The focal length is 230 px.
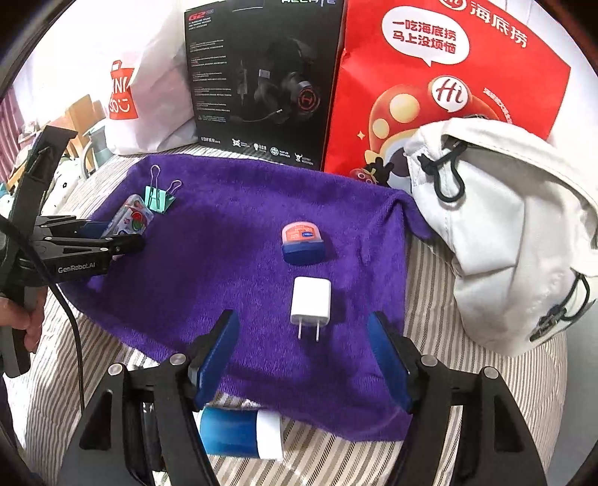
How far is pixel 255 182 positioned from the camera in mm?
242

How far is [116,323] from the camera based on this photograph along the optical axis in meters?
0.13

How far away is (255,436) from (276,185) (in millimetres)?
227

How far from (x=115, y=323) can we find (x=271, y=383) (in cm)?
12.8

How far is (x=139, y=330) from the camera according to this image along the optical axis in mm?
151

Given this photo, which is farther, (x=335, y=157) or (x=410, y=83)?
(x=335, y=157)

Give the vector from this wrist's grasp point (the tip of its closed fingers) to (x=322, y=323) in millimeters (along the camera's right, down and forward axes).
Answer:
(12, 13, 29)

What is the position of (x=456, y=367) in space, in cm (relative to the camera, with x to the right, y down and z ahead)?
(13.7, 10.1, 15.4)

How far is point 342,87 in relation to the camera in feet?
0.58

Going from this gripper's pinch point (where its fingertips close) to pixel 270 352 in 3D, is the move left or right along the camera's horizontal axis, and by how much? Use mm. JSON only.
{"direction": "left", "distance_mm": 25}

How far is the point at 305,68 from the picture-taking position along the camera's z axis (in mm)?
180

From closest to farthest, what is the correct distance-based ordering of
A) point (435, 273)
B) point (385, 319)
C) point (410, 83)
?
1. point (385, 319)
2. point (410, 83)
3. point (435, 273)

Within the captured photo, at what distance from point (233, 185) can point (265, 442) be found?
0.806 ft

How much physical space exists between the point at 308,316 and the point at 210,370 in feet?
0.29

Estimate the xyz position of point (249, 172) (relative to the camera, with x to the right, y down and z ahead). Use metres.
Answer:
(-0.060, -0.090, 0.237)

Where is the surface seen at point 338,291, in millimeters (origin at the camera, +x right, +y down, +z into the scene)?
(28, 30, 186)

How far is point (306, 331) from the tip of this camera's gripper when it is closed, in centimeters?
4.2

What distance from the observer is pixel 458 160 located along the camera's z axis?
0.399ft

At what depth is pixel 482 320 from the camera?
0.15 metres

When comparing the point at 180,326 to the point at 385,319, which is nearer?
the point at 385,319

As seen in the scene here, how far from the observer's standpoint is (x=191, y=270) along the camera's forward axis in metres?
0.19

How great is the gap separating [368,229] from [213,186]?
182 mm

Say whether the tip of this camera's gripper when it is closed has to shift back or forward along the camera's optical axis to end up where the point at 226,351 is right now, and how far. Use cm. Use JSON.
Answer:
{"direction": "back", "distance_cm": 4.1}

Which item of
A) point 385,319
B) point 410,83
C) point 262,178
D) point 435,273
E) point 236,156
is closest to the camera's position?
point 385,319

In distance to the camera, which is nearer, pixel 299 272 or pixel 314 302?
pixel 314 302

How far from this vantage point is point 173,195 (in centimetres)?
24.1

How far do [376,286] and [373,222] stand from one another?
6.3 centimetres
